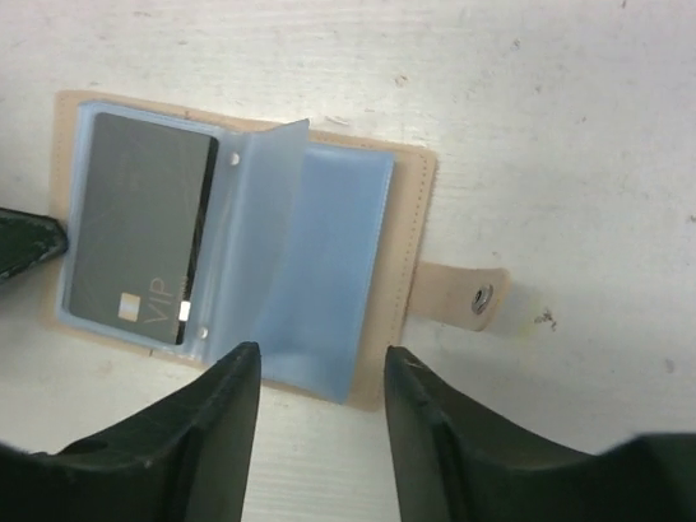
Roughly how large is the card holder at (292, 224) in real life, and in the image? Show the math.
Actual size ≈ 12.9 cm
Edge pixels: (69, 214), (371, 270)
Size in pixels = √((371 − 69)² + (270 − 214)²) = 307 px
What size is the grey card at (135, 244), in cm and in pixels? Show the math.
Actual size ≈ 8.7 cm
Edge pixels: (120, 328), (158, 123)
Size in pixels = √((158 − 120)² + (328 − 123)²) = 208 px
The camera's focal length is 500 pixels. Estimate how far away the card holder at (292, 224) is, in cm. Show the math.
Depth = focal length × actual size / size in pixels = 500 × 12.9 / 307 = 21.0 cm
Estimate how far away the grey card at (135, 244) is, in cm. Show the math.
Depth = focal length × actual size / size in pixels = 500 × 8.7 / 208 = 20.9 cm
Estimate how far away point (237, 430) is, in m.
0.118
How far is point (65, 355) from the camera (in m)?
0.226
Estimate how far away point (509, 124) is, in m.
0.184
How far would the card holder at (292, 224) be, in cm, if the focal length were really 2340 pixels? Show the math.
Depth = focal length × actual size / size in pixels = 2340 × 12.9 / 307 = 98.3 cm
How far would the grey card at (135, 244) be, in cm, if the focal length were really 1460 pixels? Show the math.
Depth = focal length × actual size / size in pixels = 1460 × 8.7 / 208 = 61.1 cm
